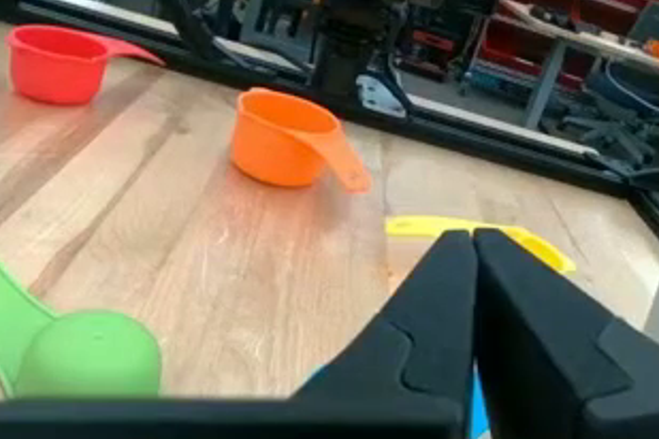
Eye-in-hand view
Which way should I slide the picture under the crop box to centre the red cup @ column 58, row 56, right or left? right
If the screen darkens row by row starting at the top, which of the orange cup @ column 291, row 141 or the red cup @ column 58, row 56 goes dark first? the red cup
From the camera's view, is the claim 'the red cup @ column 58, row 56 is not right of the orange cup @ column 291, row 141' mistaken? no
